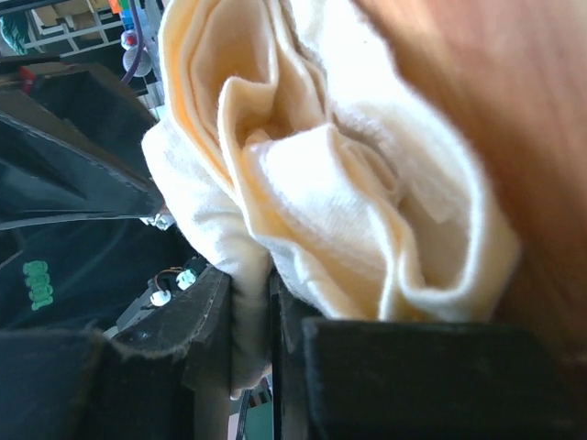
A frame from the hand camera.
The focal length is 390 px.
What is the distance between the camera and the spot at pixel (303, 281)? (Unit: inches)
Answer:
3.9 inches
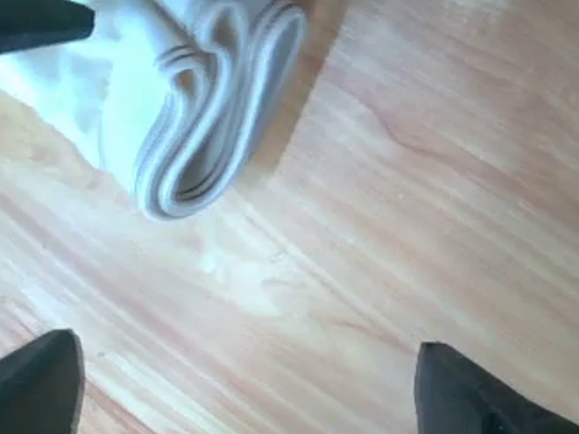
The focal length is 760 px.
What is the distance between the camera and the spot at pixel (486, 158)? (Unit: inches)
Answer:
8.2 inches
